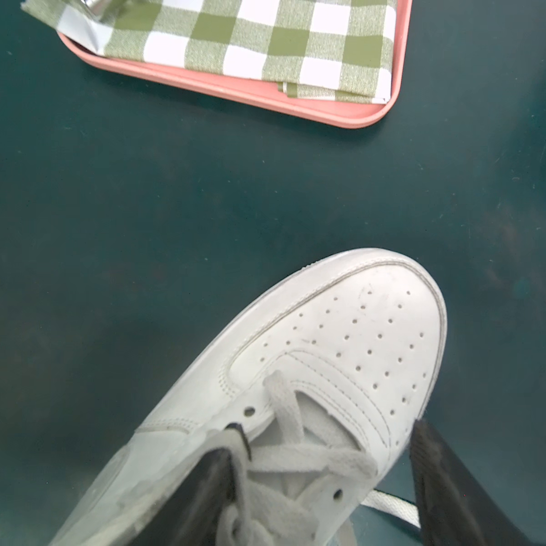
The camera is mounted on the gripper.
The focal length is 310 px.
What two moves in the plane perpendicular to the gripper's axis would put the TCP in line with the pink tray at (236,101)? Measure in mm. Move 58 millimetres to the left and 90 millimetres up.
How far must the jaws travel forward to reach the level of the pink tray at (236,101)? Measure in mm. 174 millimetres from the fingertips.
